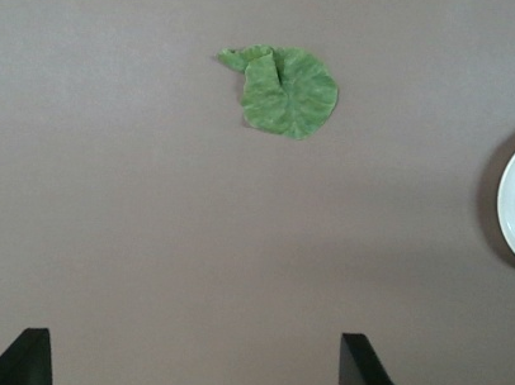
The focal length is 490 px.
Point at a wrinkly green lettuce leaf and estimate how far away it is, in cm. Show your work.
Position in the image: (289, 99)
Edges: (265, 45), (306, 135)
Apparent span = √((306 − 265)² + (135 − 45)²) = 99 px
Physical span ≈ 11.8 cm
Depth = focal length × physical span ÷ apparent span = 490 × 11.8 ÷ 99 = 58.4 cm
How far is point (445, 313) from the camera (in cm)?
61.3
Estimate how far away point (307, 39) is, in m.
0.587
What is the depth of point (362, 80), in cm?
58.9
